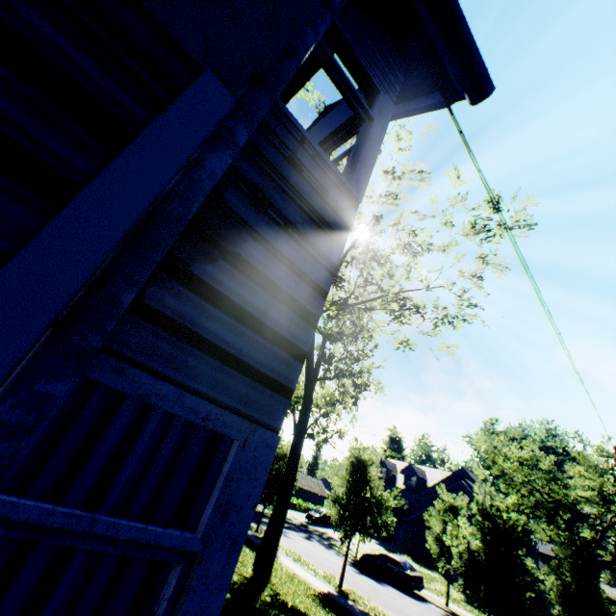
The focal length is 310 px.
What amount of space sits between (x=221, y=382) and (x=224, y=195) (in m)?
1.01

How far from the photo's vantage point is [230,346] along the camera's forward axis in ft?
5.17

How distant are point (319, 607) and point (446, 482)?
36.9 meters

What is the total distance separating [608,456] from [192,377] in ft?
98.0

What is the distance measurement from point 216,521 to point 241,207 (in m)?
1.58

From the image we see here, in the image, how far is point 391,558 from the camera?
907 inches

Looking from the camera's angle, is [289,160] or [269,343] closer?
[269,343]

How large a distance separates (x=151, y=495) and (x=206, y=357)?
0.70m

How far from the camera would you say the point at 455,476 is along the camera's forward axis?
133 ft

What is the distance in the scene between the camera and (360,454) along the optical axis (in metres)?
19.1

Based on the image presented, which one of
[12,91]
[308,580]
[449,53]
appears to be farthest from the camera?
[308,580]

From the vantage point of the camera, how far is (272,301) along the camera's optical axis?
71.0 inches

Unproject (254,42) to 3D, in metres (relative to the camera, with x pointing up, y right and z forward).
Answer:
(1.12, -0.23, 1.30)

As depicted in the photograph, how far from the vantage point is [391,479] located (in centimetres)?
4681

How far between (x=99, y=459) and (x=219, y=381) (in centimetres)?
60

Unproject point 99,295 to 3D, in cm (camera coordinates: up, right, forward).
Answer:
(3, -55, 81)

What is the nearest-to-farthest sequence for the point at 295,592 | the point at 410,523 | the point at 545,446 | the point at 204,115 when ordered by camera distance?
the point at 204,115
the point at 295,592
the point at 410,523
the point at 545,446

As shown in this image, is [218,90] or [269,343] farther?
[269,343]

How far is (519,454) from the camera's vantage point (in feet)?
76.1

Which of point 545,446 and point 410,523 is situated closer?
point 410,523

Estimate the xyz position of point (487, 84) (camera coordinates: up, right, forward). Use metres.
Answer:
(2.41, 1.93, 3.31)

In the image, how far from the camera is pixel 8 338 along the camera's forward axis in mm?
638

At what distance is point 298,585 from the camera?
13227 millimetres
